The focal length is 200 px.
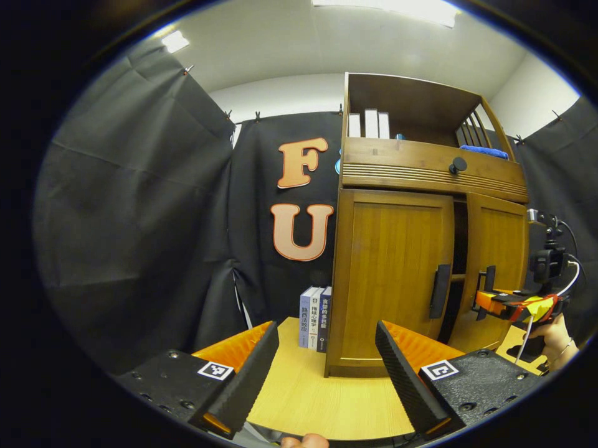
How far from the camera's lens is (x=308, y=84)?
1188mm

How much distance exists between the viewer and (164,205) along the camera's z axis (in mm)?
606

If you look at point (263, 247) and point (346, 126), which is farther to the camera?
point (263, 247)

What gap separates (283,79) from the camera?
4.236ft

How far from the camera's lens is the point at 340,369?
0.412 meters

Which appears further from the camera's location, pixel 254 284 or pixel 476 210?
pixel 254 284

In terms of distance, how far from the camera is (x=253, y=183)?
3.638 feet

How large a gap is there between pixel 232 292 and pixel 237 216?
467mm

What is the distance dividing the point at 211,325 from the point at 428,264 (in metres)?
0.936

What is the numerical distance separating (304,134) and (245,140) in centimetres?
39.0

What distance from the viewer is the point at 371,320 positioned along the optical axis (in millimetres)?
390

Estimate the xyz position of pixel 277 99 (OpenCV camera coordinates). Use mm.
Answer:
(-199, -1049, 1220)

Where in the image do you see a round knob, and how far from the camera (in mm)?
[459, 164], 333 mm

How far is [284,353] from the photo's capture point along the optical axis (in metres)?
0.557

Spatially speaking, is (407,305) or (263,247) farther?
(263,247)

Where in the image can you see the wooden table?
(317, 398)

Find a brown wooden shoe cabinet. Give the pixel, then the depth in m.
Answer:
(392, 274), 0.391 m

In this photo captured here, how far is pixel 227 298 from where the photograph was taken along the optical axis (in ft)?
3.011

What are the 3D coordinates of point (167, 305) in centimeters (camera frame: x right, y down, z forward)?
(-50.7, 33.4, 56.6)

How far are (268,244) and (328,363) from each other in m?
0.763
